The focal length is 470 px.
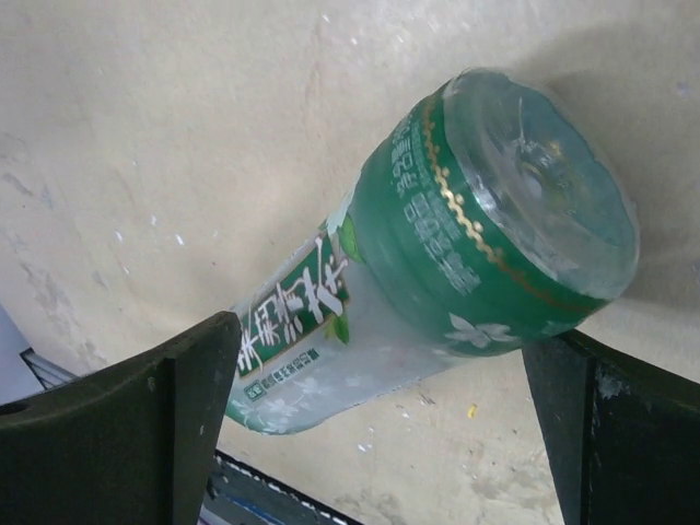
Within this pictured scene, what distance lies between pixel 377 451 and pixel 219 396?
17.0 centimetres

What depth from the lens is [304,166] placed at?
0.636 feet

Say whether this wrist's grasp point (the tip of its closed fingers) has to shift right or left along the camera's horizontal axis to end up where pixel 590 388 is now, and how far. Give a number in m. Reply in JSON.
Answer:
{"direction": "right", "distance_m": 0.041}

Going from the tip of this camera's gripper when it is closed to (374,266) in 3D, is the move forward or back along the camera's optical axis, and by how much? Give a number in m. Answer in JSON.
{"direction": "back", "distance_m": 0.042}

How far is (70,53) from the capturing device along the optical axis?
0.249m

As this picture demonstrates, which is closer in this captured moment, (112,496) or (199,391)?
(112,496)

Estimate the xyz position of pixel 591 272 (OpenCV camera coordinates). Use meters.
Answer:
(0.049, 0.002, 0.092)

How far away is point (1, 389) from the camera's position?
2.261 ft

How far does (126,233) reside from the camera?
0.320m

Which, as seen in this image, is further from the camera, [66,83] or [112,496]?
[66,83]

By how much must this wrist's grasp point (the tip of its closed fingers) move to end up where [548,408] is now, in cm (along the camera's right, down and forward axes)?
(4.3, 2.1, -2.8)

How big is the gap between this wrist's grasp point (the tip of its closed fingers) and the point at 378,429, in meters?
0.137

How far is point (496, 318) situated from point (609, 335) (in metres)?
0.079

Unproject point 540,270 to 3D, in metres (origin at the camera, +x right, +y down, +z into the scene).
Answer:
(0.036, 0.002, 0.088)

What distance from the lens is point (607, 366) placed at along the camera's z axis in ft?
0.300

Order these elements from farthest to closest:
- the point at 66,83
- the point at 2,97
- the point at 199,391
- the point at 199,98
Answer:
the point at 2,97 > the point at 66,83 > the point at 199,98 > the point at 199,391

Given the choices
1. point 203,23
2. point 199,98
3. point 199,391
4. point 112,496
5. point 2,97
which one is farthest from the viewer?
point 2,97

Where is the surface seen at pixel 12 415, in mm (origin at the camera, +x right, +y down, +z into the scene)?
(-51, 23, 74)

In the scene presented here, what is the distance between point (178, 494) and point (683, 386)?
0.350 feet

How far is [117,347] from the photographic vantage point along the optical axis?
45.5 centimetres

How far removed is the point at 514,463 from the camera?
21.2 cm

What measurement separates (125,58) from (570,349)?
22.6 centimetres

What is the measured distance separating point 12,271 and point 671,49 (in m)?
0.608

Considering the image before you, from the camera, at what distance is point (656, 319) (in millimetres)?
139

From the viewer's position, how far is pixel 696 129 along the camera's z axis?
0.109 metres

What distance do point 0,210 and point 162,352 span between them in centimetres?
43.3
